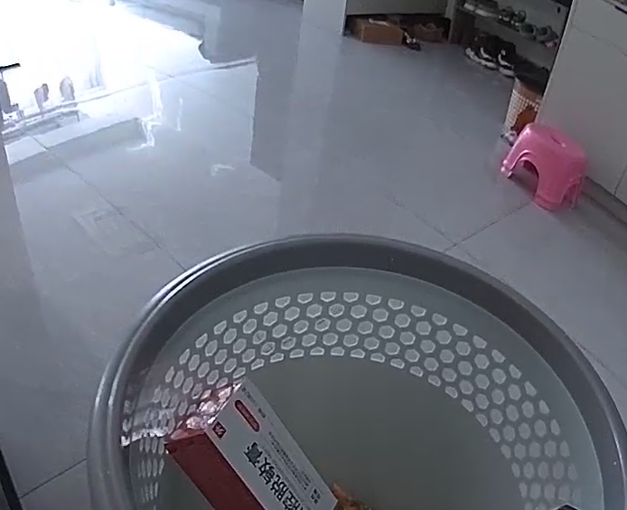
> delta depth the spot at column 477, row 121 vs the spot at column 137, row 244 in m? Round it.
around 1.1 m
> What's the z-distance of the spot at column 125, row 16 from the camera in m? Round it.
around 3.2 m
> Nearer to camera: the spot at column 324, row 80, or the spot at column 161, row 7?
the spot at column 324, row 80
> how far is it the spot at column 477, row 121 to the spot at column 161, row 7
(Unit: m) Round it.
around 2.2 m
> Depth ordering question: the spot at column 97, row 480 in front of the spot at column 19, row 126 relative to the camera?
yes
